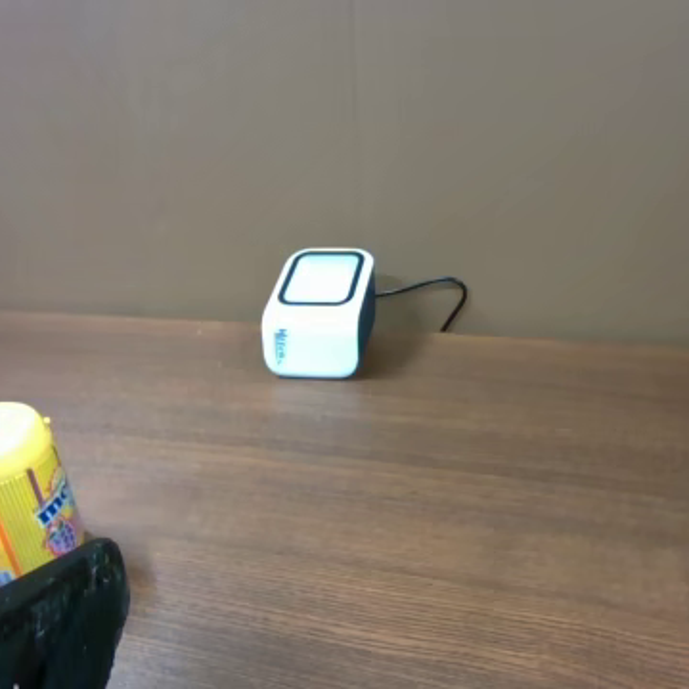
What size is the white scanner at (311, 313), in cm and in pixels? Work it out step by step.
Physical size ≈ 10.0 cm
Opposite edges: (263, 313), (374, 313)
Size in pixels = 374 − 263 = 111 px
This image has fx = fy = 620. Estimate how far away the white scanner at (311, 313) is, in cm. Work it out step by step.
Distance from the camera = focal length × physical size ÷ size in pixels = 620 × 10.0 ÷ 111 = 55.9 cm
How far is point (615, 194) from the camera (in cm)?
58.3
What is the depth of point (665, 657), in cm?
29.6
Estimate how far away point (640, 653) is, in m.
0.298
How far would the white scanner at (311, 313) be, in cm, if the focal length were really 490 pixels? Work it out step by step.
Distance from the camera = focal length × physical size ÷ size in pixels = 490 × 10.0 ÷ 111 = 44.1 cm
